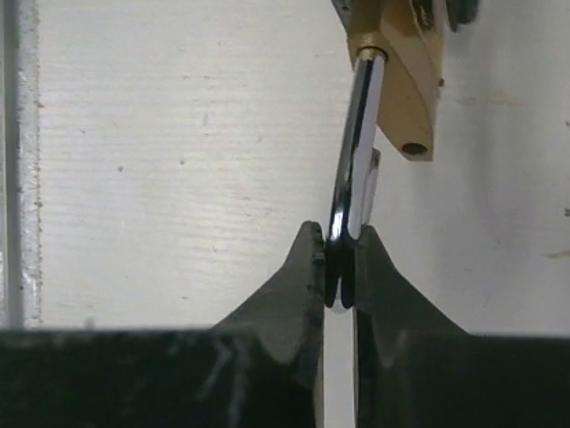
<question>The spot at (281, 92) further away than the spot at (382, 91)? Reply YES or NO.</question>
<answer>YES</answer>
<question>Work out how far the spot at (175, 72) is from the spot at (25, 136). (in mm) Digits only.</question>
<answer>81</answer>
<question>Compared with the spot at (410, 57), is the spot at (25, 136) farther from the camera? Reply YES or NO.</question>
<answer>YES</answer>
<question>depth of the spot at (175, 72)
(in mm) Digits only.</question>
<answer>232</answer>
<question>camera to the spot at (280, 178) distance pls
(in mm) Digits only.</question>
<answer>229</answer>
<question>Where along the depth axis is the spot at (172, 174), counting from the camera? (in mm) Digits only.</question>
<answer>240</answer>
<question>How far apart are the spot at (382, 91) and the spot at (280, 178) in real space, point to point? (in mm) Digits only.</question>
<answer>91</answer>
